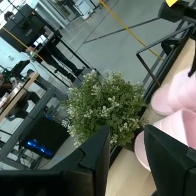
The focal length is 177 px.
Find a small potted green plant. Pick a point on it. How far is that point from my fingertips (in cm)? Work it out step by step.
Where the fingertips would meet: at (125, 130), depth ≈ 11.0 cm
Small potted green plant: at (103, 106), depth ≈ 33.4 cm
Forward = object depth - fingertip depth = 33.4 - 11.0 = 22.4 cm
Right of the fingertips ≈ -2.2 cm
Down from the fingertips ≈ -0.6 cm
Distance = sqrt(forward^2 + right^2 + down^2) = sqrt(22.4^2 + (-2.2)^2 + (-0.6)^2) = 22.5 cm
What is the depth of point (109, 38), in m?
3.702
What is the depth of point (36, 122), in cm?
228.7
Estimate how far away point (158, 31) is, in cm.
246.9
